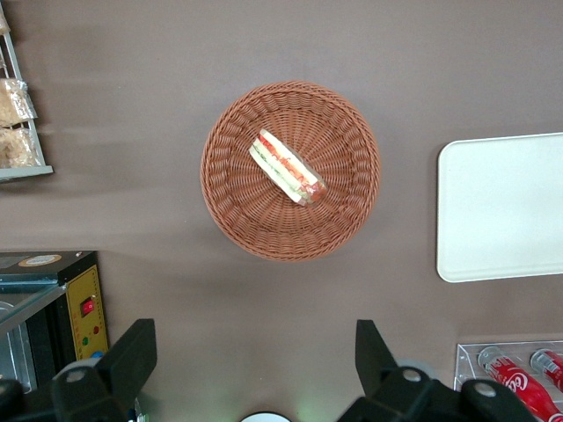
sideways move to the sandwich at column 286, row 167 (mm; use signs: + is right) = +18
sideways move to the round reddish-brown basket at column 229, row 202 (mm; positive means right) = -81
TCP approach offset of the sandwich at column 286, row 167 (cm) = 36.2
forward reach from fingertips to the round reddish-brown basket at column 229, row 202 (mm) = 440
